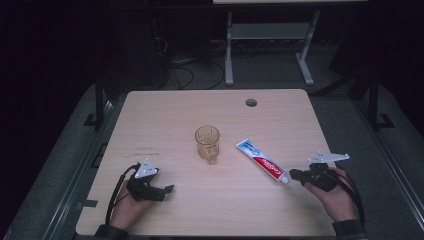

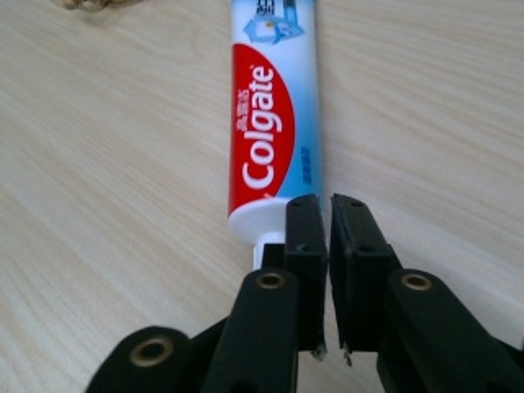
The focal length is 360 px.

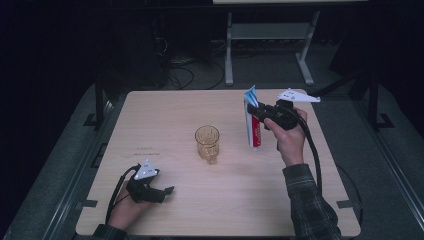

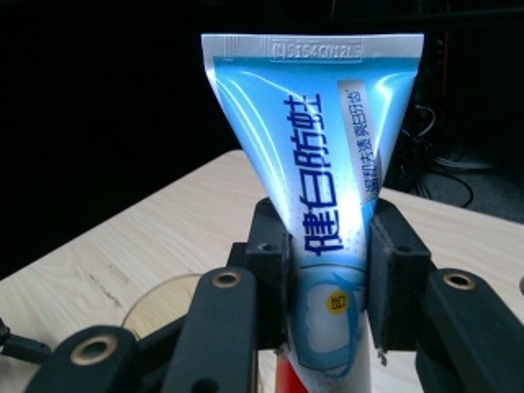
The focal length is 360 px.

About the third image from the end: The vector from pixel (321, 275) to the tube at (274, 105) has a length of 0.10 m.
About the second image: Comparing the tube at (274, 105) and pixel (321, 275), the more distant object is the tube at (274, 105).
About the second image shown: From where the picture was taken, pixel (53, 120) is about 0.22 m away.
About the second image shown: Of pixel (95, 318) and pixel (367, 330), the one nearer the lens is pixel (367, 330).
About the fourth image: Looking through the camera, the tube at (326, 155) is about 0.08 m away.
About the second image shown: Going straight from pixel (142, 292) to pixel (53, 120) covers 0.13 m.
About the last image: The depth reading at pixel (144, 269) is 0.45 m.
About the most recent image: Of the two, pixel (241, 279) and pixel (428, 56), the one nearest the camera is pixel (241, 279).
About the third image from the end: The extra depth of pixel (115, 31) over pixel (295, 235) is 0.17 m.
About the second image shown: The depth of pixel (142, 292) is 0.16 m.
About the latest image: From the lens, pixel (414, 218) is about 0.41 m away.
